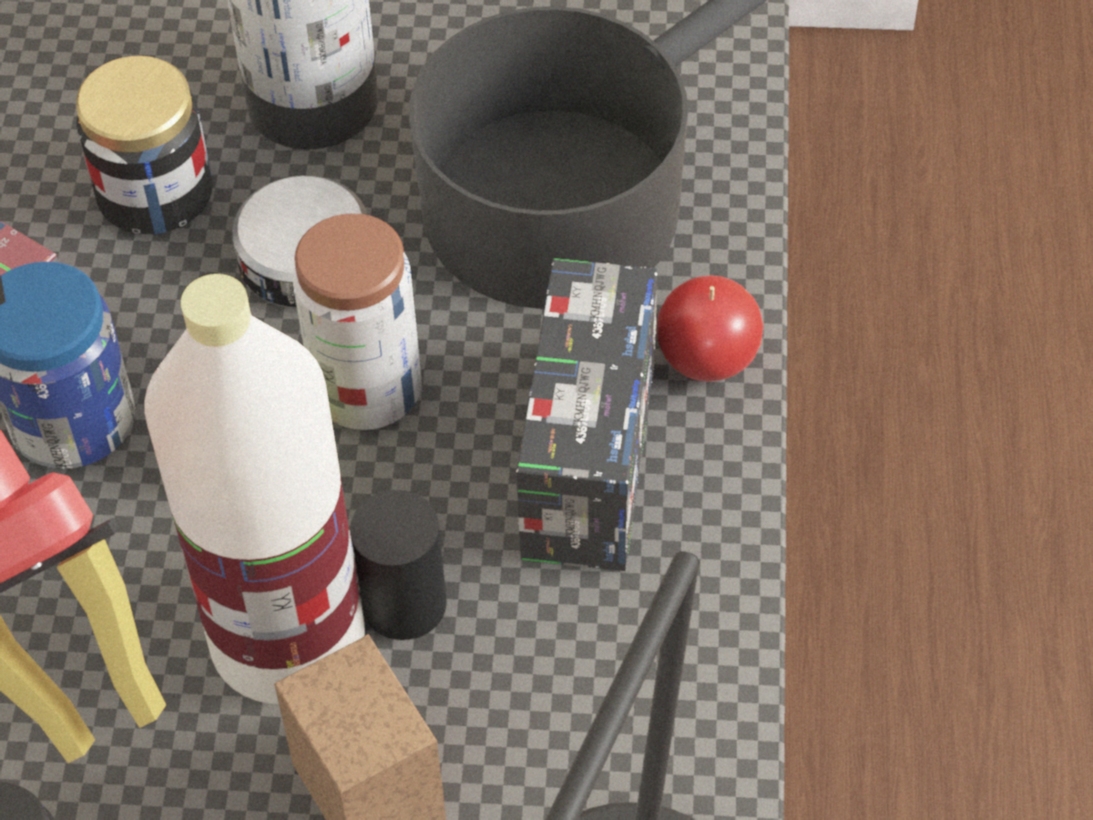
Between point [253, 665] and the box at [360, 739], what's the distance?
0.11 m.
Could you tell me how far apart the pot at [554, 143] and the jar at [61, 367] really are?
0.38 m.
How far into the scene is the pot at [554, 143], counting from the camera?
1.53 m.
